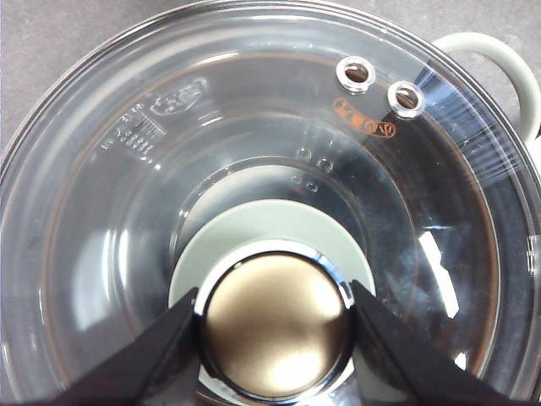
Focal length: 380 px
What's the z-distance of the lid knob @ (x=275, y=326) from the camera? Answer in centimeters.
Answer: 10.4
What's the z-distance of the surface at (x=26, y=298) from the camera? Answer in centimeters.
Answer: 16.7
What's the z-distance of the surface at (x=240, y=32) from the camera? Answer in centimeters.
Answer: 16.8
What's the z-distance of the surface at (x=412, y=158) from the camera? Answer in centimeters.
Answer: 19.8
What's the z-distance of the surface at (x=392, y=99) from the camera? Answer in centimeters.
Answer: 17.3
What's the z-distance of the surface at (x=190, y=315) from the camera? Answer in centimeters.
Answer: 9.8
